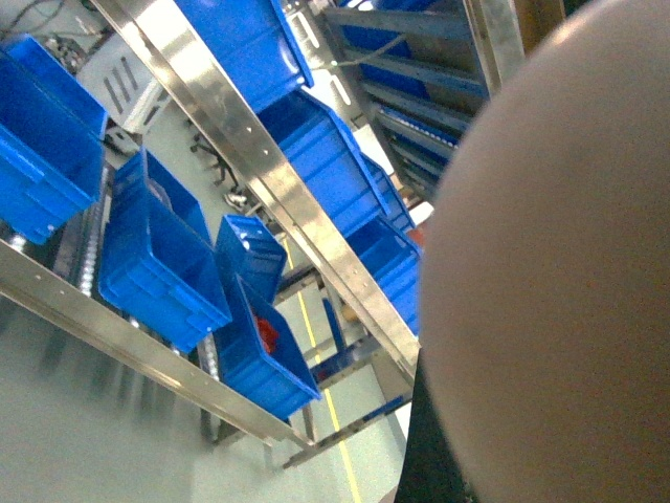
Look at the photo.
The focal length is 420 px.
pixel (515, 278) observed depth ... 67 mm.
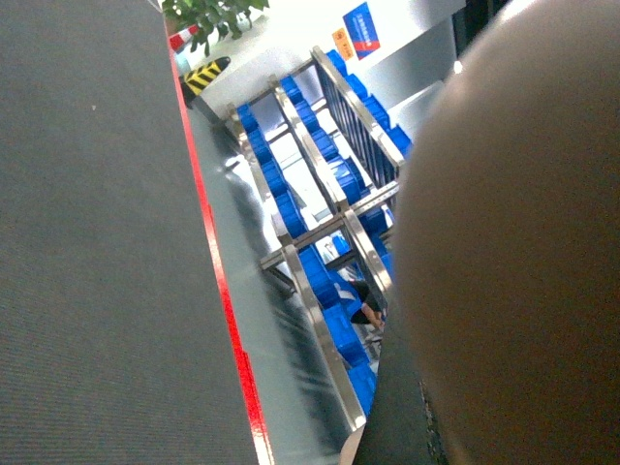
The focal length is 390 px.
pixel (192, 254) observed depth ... 522 mm.
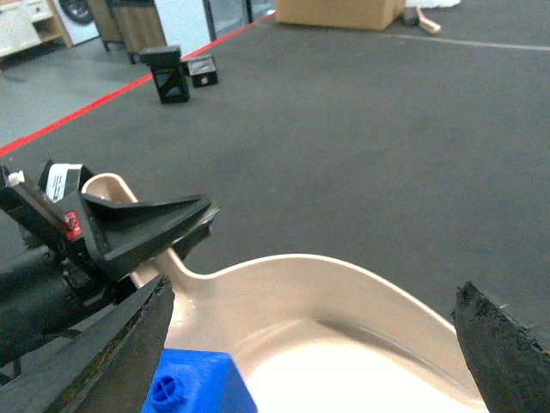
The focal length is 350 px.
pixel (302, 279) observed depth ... 234 mm.
